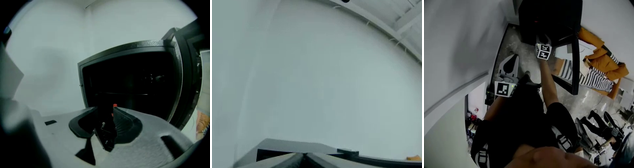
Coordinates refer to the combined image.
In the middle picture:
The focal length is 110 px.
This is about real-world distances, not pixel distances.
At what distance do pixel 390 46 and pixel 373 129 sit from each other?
153.3 cm

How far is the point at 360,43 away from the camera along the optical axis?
1.321m

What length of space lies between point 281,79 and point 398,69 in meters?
1.794

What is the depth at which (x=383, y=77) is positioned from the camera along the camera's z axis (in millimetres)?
1282

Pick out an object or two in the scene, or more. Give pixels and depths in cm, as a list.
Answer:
- white wall (357,81): 105.8 cm

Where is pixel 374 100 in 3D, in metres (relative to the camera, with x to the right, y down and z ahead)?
(0.610, 0.167, 1.075)

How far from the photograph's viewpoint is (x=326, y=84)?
0.891m

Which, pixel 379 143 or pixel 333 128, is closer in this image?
pixel 333 128

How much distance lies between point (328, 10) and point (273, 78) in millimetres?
1204

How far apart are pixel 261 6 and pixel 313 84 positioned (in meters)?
0.960

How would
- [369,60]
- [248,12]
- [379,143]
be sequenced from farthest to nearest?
[369,60]
[379,143]
[248,12]

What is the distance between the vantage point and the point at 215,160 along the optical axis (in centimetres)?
33.8

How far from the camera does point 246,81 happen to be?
0.612 metres

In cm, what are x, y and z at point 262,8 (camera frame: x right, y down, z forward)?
(-51.9, -78.8, 88.2)

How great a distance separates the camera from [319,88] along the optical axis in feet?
2.805

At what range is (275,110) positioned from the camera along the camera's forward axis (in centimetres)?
64.7

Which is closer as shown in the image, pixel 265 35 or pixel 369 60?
pixel 265 35

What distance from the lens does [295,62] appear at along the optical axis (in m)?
0.841
